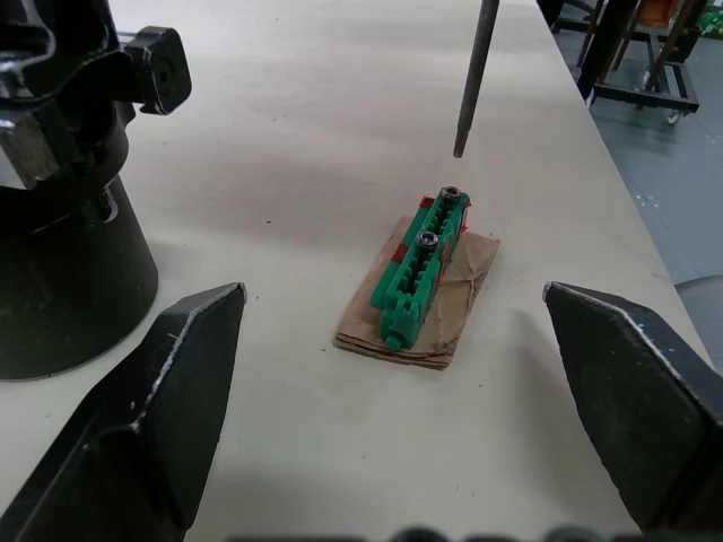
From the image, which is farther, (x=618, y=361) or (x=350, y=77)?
(x=350, y=77)

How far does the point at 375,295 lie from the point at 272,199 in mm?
54

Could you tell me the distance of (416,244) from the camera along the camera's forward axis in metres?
0.114

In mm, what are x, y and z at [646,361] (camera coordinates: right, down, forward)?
(42, 14, 65)

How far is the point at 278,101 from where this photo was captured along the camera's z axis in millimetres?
193

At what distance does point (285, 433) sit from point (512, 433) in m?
0.046

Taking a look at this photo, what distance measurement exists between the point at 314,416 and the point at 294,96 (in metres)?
0.150

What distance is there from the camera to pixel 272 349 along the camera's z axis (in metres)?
0.103

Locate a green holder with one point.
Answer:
(421, 271)

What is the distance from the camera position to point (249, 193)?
0.473ft

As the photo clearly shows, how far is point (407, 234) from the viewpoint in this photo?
0.399ft

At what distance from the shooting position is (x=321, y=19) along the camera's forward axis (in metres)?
0.274

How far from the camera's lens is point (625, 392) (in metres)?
0.072

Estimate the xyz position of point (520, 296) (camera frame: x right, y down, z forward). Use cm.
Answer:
(4.2, 0.7, 11.7)

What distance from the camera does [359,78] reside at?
212mm

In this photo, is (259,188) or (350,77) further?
(350,77)

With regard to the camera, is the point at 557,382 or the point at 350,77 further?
the point at 350,77
